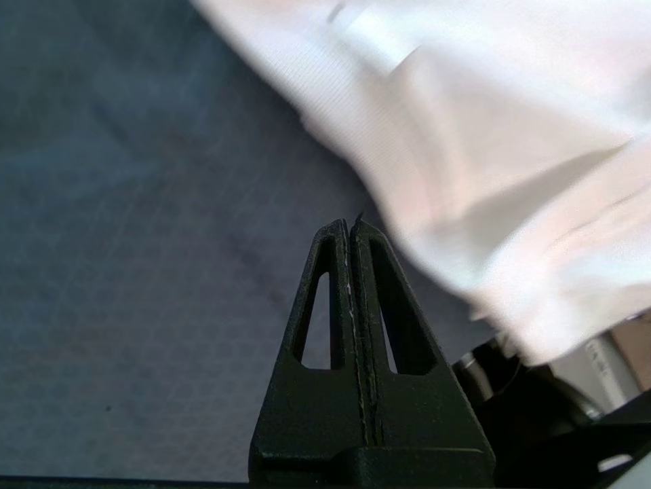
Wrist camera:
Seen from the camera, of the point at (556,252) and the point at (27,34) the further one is the point at (556,252).
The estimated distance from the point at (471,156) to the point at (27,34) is 13.8 centimetres.
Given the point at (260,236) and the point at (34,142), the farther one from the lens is the point at (260,236).
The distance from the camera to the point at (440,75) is 13.9 centimetres.
